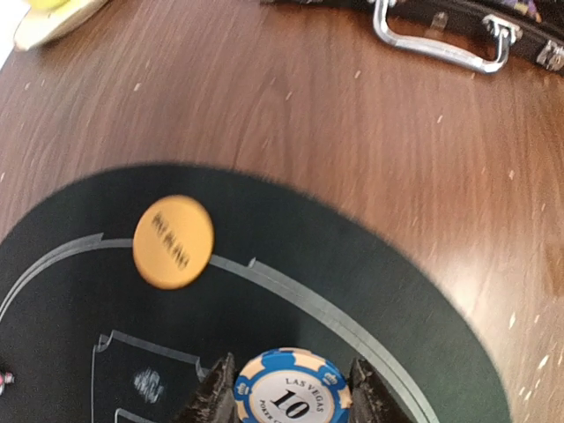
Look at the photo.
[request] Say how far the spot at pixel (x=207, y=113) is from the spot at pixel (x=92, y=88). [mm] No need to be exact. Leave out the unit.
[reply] 126
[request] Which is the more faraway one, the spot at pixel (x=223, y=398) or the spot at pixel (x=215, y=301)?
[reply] spot at pixel (x=215, y=301)
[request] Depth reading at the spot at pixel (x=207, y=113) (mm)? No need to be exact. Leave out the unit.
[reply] 178
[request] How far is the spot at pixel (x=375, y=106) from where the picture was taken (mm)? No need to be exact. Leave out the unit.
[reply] 168
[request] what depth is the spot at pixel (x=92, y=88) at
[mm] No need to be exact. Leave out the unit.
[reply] 198
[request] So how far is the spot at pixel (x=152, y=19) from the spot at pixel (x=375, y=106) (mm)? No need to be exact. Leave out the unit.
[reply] 219
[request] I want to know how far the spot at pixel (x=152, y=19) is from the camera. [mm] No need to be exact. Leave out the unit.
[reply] 212
